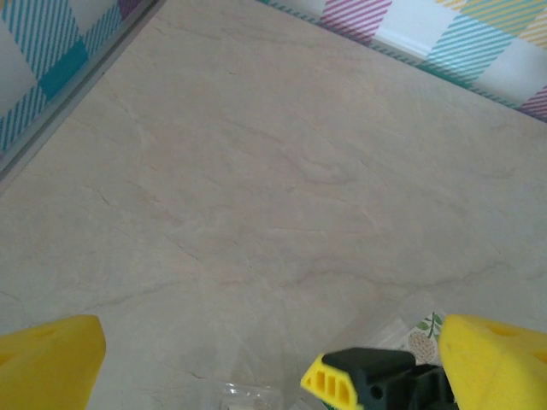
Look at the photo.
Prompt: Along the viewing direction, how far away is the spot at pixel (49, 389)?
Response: 2.8 inches

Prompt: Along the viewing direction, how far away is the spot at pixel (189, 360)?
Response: 11.3 inches

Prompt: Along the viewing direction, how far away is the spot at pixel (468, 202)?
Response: 16.4 inches

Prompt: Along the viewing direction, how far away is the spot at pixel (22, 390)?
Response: 2.5 inches

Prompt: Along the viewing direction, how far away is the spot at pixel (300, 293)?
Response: 12.9 inches

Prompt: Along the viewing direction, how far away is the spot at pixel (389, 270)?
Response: 14.1 inches

